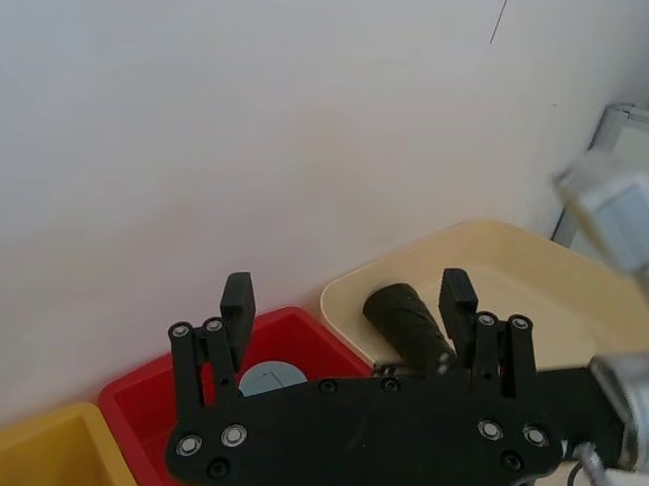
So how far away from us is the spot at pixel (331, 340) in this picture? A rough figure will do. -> about 38cm
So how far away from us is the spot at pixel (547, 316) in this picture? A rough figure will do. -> about 56cm
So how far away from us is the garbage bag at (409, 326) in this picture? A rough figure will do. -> about 45cm
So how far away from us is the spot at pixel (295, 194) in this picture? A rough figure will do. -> about 37cm
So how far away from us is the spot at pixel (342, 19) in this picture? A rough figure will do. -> about 32cm
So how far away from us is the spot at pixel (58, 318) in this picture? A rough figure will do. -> about 29cm
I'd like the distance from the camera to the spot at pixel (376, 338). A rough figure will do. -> about 48cm
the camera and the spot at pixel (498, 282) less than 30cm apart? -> no
